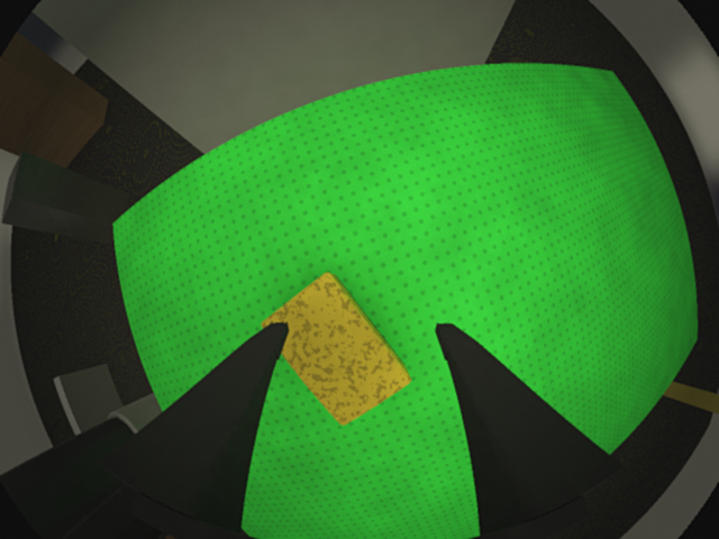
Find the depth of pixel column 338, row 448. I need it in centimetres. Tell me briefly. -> Roughly 19.1 cm from the viewpoint.
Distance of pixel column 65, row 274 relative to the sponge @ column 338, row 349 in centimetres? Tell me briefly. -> approx 234.9 cm
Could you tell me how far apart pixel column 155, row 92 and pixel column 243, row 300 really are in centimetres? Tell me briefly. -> 47.4 cm
